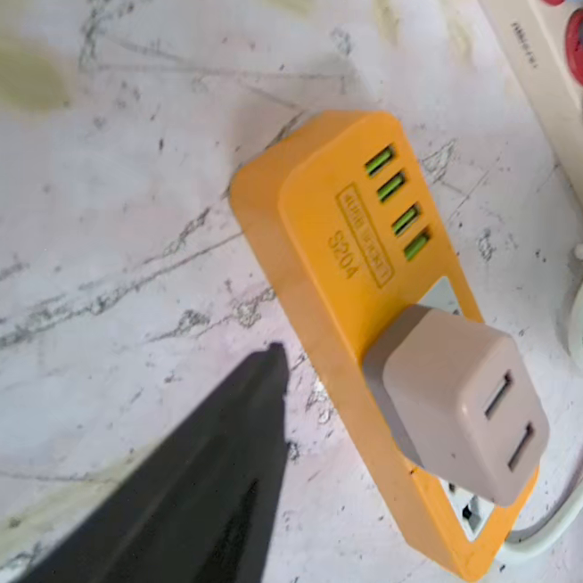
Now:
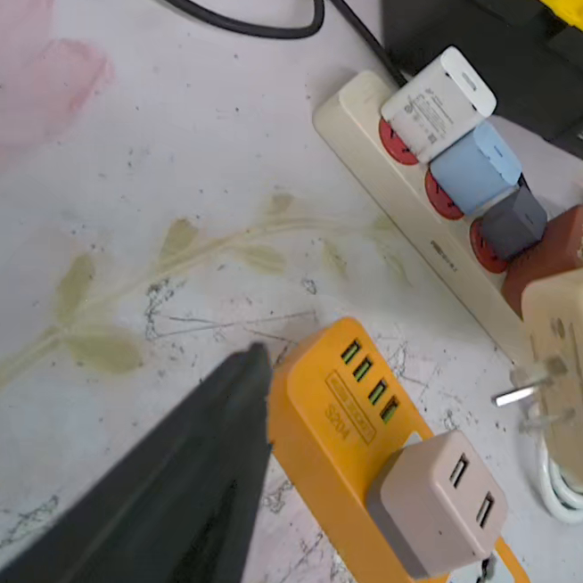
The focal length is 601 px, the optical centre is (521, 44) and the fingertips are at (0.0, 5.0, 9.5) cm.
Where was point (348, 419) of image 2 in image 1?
[358, 252]
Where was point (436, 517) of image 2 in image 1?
[454, 441]
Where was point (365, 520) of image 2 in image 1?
[359, 383]
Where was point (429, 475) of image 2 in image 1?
[457, 397]
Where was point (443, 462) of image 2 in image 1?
[479, 379]
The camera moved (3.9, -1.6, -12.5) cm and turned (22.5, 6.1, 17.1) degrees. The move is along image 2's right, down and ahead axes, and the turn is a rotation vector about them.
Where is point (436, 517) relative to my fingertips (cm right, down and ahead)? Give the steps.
Same point in image 1: (454, 441)
Lens distortion: small
Without the rotation = (454, 441) rotated by (-22.5, -6.1, -17.1) degrees = (568, 954)
Shift in y = 954 - 517 = 437 px
Pixels from centre = 954 - 44 = 910 px
Depth = (focal length * move down - pixels from centre * move ahead) / shift = (601 * (-1.6) - 910 * (-12.5)) / 437 = (-961.6 - (-11375)) / 437 = 10413.4 / 437 = 23.8 cm
Right of the camera ~ -3.4 cm
Down from the camera ~ 17.6 cm
From the fingertips = (right, down, depth) - fingertips = (-3.4, 17.6, 23.8) - (0.0, 5.0, 9.5) = (-3.4, 12.6, 14.3) cm
Between the fingers? no
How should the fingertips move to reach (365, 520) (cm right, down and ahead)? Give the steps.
Same point in image 1: (359, 383)
Lens distortion: small
Without the rotation = (359, 383) rotated by (-22.5, -6.1, -17.1) degrees = (407, 902)
Shift in y = 902 - 520 = 382 px
Pixels from centre = 902 - 44 = 858 px
Depth = (focal length * move down - pixels from centre * move ahead) / shift = (601 * (-1.6) - 858 * (-12.5)) / 382 = (-961.6 - (-10725)) / 382 = 9763.4 / 382 = 25.6 cm
Right of the camera ~ -6.6 cm
Down from the camera ~ 19.1 cm
From the fingertips = (right, down, depth) - fingertips = (-6.6, 19.1, 25.6) - (0.0, 5.0, 9.5) = (-6.6, 14.1, 16.1) cm
Between the fingers? no
